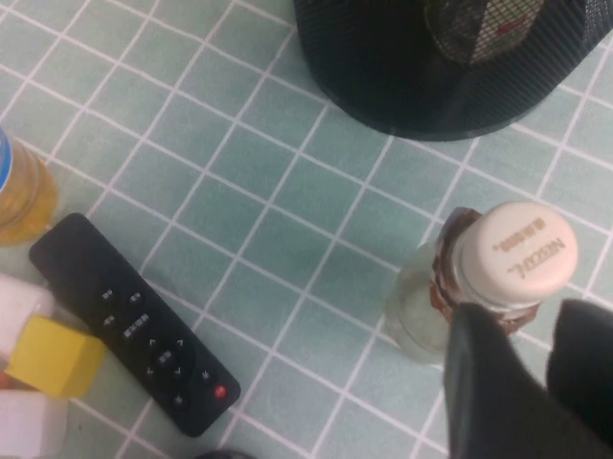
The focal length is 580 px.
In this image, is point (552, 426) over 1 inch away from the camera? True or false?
true
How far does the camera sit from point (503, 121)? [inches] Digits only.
14.4
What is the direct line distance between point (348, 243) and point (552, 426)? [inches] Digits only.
11.7
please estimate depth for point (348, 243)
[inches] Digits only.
14.5
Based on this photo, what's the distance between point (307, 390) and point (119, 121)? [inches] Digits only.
9.0
